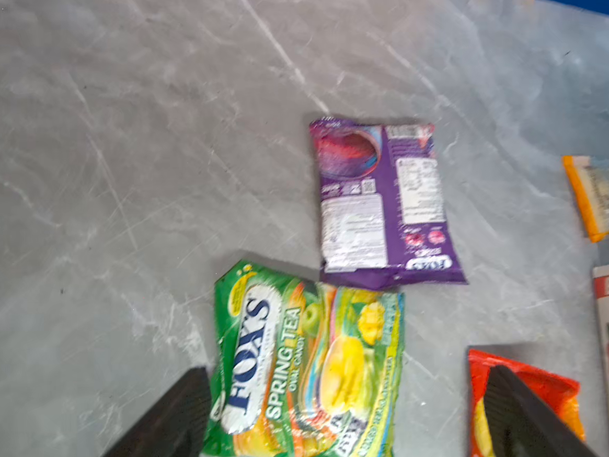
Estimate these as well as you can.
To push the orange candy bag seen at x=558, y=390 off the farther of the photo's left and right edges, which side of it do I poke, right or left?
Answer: right
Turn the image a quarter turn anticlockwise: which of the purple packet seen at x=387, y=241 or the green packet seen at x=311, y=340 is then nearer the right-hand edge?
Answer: the green packet
